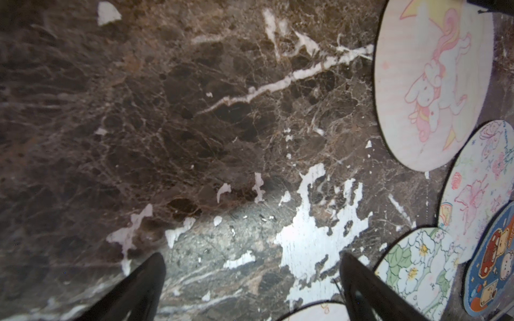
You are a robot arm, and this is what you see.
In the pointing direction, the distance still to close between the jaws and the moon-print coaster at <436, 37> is 13.0 cm.
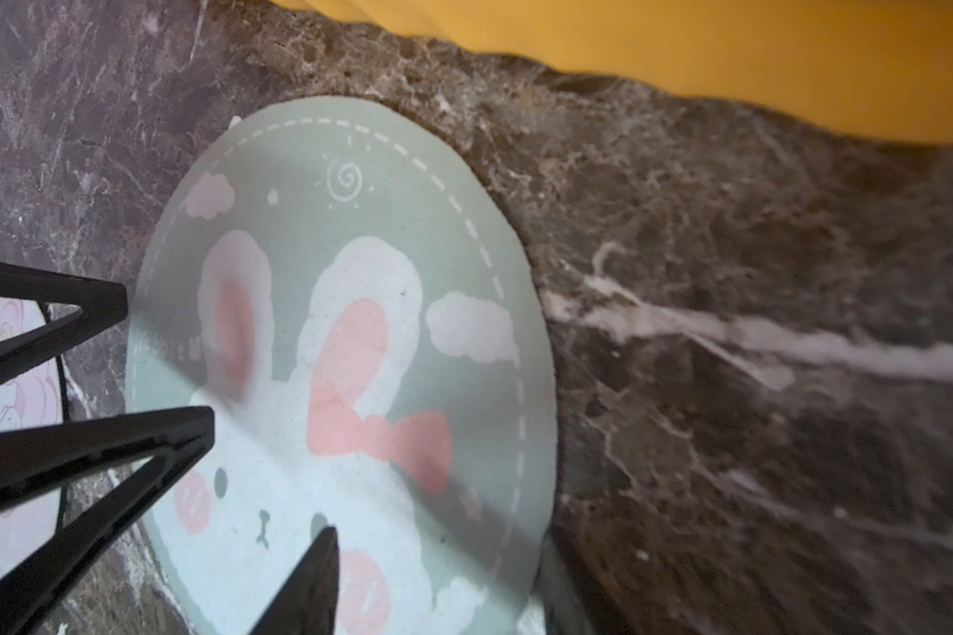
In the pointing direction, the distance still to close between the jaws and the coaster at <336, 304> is 5.1 cm.
